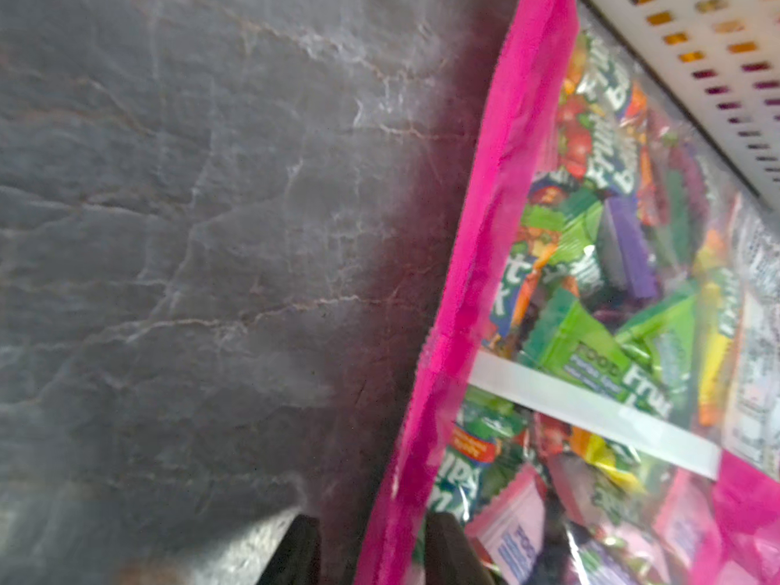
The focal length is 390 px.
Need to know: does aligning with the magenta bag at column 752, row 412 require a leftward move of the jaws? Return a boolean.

false

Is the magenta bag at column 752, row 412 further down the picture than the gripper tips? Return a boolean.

false

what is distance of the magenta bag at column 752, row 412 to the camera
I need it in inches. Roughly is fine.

6 inches

